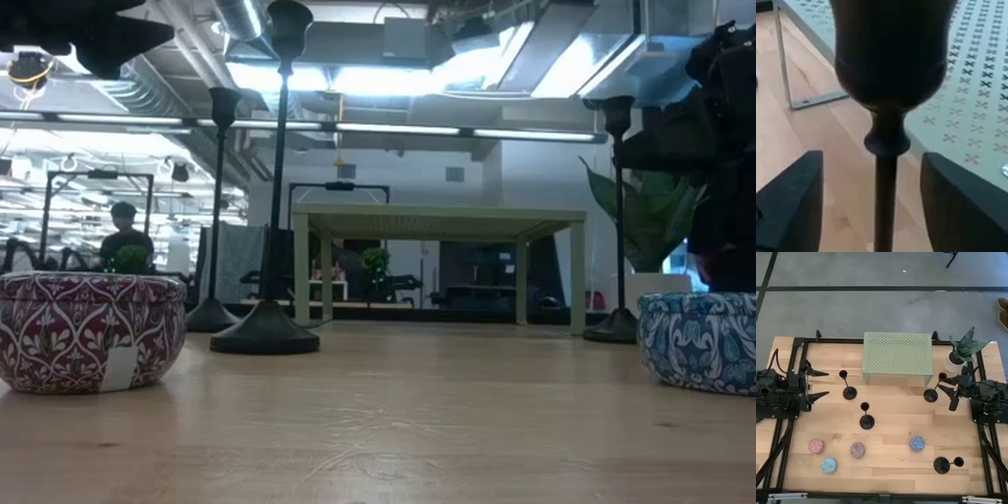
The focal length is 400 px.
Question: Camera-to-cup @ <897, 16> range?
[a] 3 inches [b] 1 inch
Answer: a

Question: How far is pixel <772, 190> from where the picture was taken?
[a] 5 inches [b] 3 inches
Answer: b

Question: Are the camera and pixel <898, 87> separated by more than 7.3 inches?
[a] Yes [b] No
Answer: b

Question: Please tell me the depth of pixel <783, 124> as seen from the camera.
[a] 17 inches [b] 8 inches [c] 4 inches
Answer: a

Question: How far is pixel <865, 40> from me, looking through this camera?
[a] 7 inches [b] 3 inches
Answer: b

